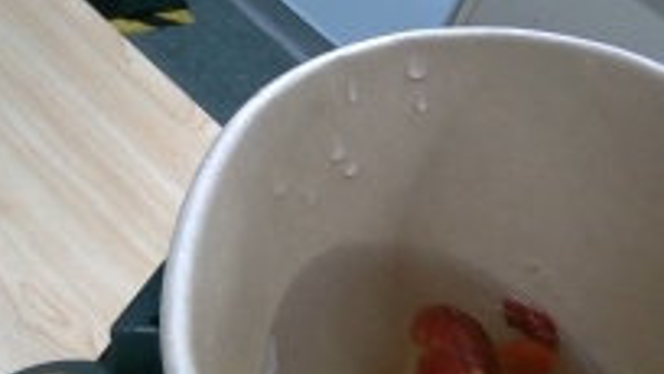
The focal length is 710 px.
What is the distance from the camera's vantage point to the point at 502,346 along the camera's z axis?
12.9 centimetres

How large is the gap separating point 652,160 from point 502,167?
0.03 metres

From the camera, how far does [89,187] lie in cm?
45.5

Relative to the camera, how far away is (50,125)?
48.2 centimetres

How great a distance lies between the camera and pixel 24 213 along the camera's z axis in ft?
1.39

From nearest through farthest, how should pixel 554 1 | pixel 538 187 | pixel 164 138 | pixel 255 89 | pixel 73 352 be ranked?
1. pixel 538 187
2. pixel 73 352
3. pixel 164 138
4. pixel 554 1
5. pixel 255 89

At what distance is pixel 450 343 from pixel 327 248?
0.098 feet

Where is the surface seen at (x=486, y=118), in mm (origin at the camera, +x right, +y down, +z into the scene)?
(25, -11, 111)

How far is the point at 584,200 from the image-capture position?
0.366 feet

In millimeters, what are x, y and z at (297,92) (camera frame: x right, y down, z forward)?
(-4, -12, 93)

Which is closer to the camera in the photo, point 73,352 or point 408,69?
point 408,69

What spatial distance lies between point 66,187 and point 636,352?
398mm

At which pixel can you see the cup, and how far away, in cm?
(541,190), 11.6 cm

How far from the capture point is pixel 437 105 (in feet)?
0.36

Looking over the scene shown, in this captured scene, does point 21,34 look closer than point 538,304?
No

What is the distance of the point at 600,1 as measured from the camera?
4.290 ft

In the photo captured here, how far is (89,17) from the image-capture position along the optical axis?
0.58m
